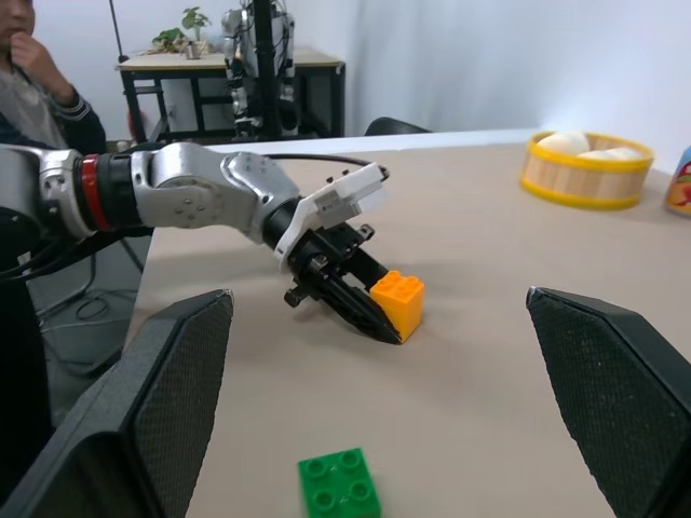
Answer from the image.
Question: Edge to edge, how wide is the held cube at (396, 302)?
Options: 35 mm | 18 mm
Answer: 35 mm

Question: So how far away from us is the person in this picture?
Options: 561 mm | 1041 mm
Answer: 1041 mm

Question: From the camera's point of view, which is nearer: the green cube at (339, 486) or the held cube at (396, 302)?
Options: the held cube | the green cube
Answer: the green cube

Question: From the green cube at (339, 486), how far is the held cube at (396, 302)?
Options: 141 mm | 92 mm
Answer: 141 mm

